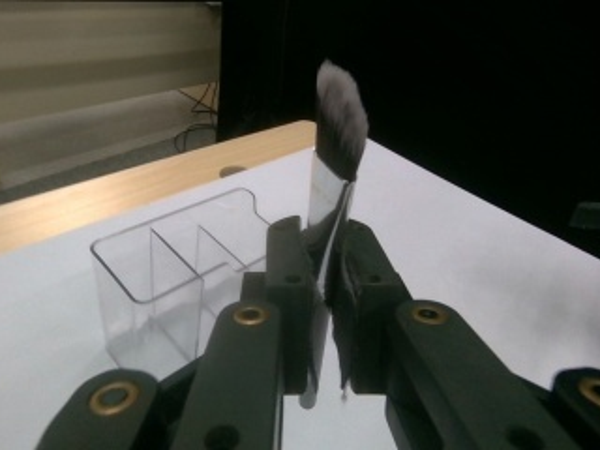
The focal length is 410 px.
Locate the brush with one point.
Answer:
(340,120)

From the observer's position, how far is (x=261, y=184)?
51.7 cm

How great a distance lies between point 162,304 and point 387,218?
349 millimetres

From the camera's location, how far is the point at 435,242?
49.6 cm

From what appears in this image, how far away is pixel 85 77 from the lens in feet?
4.60

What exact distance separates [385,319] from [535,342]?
398mm

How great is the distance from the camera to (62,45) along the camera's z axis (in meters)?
1.29

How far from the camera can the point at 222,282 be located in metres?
0.26

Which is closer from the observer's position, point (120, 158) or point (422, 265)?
point (422, 265)

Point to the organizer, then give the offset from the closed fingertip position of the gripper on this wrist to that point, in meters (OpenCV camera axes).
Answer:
[160, 272], offset (-0.099, 0.025, 0.159)

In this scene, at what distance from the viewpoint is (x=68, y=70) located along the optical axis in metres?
1.34

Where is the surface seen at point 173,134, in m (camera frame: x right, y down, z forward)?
(-0.620, -0.445, 1.959)

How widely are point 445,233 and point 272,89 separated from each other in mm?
1195

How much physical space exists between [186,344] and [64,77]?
142.4 cm

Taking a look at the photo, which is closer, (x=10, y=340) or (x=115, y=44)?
(x=10, y=340)

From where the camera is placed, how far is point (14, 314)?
0.990 ft

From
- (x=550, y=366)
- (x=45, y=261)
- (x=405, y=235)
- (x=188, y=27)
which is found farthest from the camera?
(x=188, y=27)

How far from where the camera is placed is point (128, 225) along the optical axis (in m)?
0.40

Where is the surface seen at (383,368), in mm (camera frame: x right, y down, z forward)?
(16, 28, 80)
